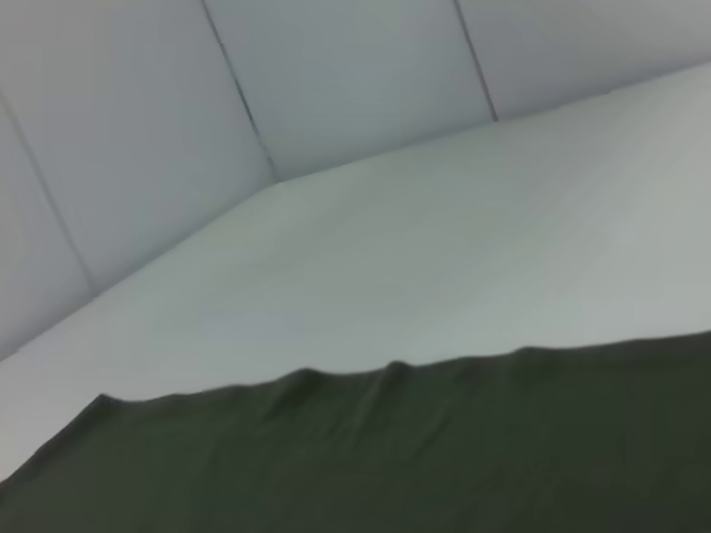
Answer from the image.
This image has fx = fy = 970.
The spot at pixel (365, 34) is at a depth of 125.7 cm.
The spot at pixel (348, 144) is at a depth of 135.2 cm.
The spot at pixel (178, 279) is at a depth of 109.1 cm.
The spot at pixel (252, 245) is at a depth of 110.3 cm.
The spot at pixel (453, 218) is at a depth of 87.8 cm.
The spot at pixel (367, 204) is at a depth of 107.1 cm.
